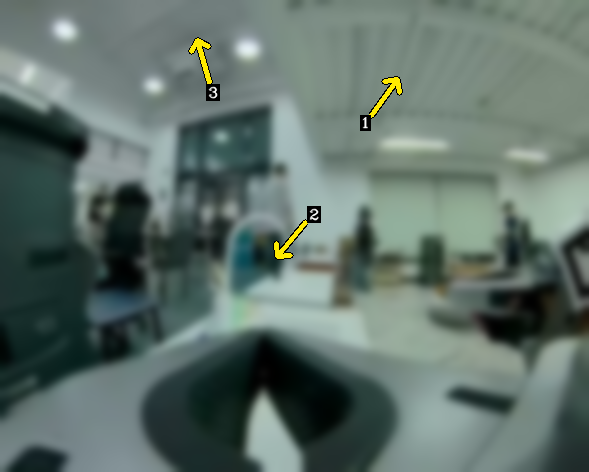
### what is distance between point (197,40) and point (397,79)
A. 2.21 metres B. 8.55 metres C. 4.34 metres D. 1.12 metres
C

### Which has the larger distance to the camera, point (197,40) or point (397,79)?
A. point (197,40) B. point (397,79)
A

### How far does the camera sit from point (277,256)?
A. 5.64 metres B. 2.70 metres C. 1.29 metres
C

